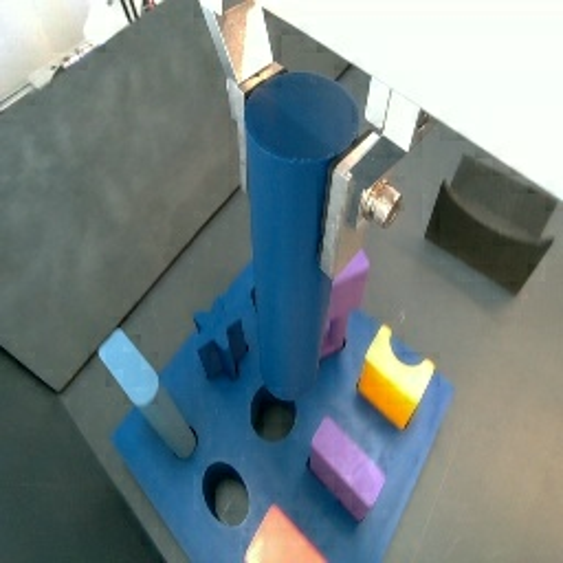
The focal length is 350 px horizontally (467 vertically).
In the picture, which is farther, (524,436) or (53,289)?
(53,289)

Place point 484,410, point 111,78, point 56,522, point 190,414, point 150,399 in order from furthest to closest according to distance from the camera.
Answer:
point 111,78 > point 484,410 > point 190,414 > point 56,522 > point 150,399

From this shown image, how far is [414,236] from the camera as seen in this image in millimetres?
461

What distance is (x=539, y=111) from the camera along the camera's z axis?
0.197ft

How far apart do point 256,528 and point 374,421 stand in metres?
0.123

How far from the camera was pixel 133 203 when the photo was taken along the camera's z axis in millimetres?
435

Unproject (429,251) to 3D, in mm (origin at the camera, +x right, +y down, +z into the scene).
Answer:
(203, -32, 448)

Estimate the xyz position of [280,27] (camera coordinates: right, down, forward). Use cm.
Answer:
(0.9, -31.2, 55.3)

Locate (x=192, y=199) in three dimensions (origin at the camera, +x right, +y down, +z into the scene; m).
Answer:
(-0.114, -0.089, 0.478)

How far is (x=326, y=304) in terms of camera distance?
0.173 metres

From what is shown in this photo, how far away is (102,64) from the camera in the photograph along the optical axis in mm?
414

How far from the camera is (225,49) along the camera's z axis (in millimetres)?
120

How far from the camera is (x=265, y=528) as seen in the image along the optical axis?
7.29 inches

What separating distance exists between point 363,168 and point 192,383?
27.1 centimetres

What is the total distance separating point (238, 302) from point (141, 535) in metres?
0.190

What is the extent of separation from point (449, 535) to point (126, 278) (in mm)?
406

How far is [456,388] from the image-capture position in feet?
1.203

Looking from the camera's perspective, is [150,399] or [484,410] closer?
[150,399]

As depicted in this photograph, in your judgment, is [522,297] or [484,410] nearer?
[484,410]

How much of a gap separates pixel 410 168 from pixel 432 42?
493 mm

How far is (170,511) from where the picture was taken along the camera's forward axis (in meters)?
0.286

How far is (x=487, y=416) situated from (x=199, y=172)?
414mm

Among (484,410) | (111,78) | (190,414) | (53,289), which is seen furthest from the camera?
(111,78)
